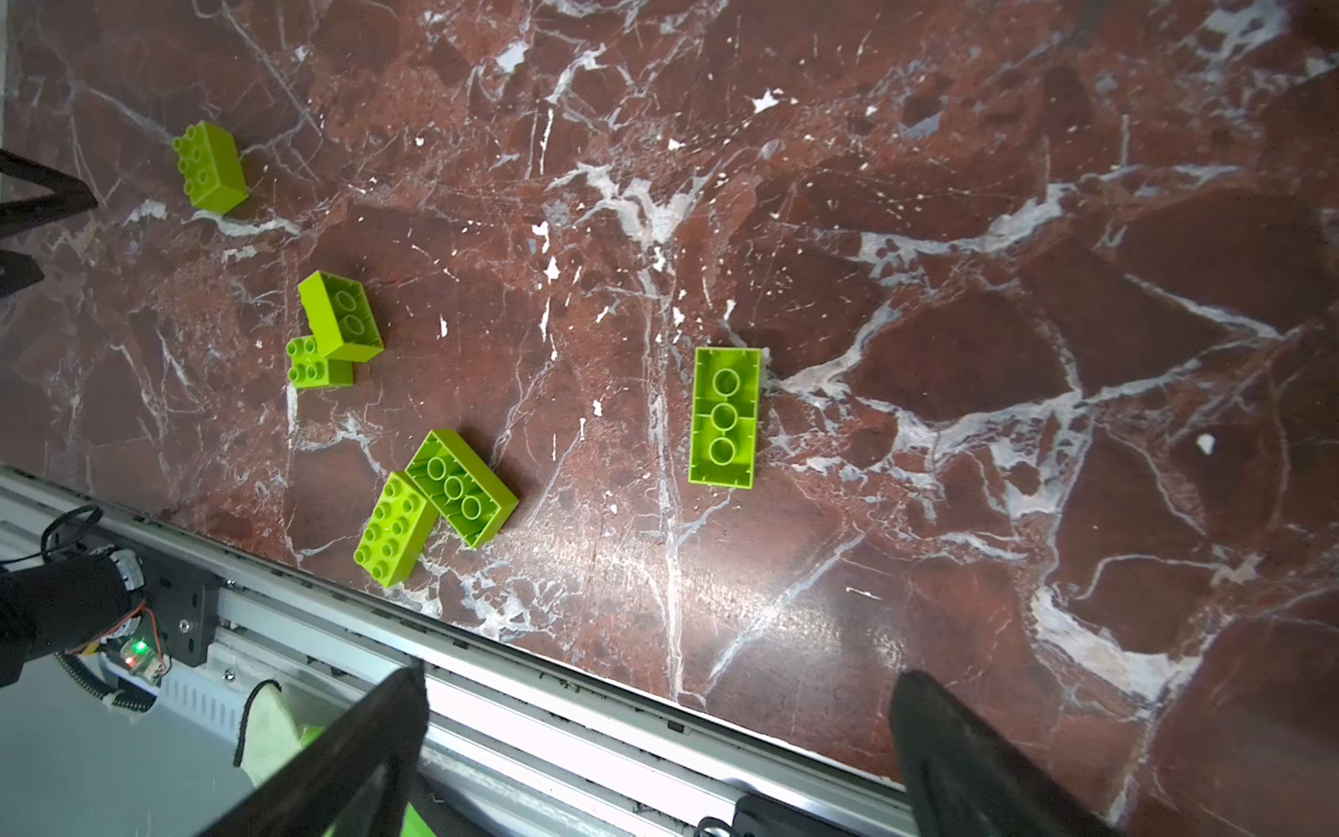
A cursor meant for the lime green lego located at (448,472) was placed on the long green lego located at (727,376) by mistake. Which direction, as seen in this photo, corrects it: right or left?
Options: left | right
Answer: left
If the photo were flipped horizontally, which side would the lime green lego located at (448,472) be on, right or left?
Options: left | right
Answer: right
A curtain drawn across the picture starting from the left side would cover which first, the long green lego located at (727,376) or the green brick located at (337,306)?
Options: the green brick | the long green lego
Answer: the green brick
